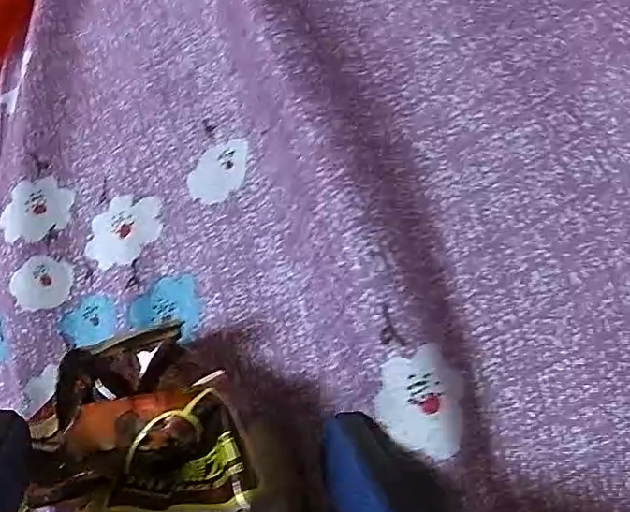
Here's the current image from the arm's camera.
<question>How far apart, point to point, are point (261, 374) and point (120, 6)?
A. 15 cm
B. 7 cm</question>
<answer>A</answer>
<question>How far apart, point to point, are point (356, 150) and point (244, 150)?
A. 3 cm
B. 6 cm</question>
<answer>A</answer>
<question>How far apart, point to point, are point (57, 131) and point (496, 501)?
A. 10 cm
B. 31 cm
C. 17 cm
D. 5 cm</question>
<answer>C</answer>
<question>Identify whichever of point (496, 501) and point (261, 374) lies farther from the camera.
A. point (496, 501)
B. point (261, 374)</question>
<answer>B</answer>
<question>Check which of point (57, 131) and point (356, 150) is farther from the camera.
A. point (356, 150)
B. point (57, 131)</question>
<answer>B</answer>
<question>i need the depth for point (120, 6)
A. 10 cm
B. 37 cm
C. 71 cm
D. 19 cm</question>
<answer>D</answer>
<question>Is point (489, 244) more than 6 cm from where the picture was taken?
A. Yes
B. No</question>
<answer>A</answer>
